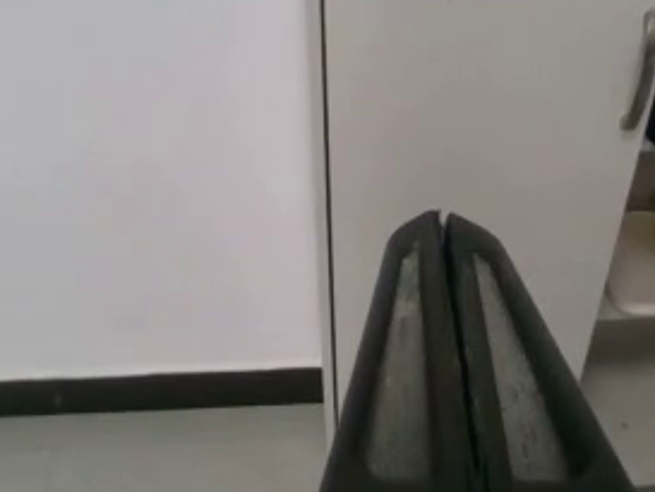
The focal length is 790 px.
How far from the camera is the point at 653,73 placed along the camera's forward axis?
51.5 centimetres

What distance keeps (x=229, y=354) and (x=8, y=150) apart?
0.370m

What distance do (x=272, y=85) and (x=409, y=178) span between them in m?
0.290

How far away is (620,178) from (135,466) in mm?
725

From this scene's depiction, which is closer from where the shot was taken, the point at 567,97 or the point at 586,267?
the point at 567,97

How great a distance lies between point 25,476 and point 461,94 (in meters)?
0.792

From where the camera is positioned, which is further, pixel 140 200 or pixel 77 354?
pixel 77 354

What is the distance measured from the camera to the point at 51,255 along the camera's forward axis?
36.41 inches

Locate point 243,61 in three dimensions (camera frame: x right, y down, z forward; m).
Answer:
(-0.082, -0.181, 0.785)

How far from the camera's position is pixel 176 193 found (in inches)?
34.56

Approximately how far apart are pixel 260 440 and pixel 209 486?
0.294 feet

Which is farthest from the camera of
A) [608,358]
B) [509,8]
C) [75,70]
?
[608,358]

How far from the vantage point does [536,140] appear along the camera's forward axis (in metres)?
0.549

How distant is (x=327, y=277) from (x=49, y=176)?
408mm

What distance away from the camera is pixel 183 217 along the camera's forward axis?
0.896 metres

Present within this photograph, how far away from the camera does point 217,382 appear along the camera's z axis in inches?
41.51

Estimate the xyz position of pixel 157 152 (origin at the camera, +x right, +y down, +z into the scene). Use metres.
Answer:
(-0.179, -0.098, 0.845)

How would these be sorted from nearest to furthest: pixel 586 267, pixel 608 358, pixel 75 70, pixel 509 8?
pixel 509 8
pixel 586 267
pixel 75 70
pixel 608 358

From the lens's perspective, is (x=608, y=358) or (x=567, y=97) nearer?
(x=567, y=97)

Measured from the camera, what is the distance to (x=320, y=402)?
1.078 metres

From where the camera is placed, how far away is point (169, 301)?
0.975 meters

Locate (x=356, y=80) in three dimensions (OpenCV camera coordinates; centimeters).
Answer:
(1.9, -10.6, 50.8)

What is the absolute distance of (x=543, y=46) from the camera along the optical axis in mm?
505
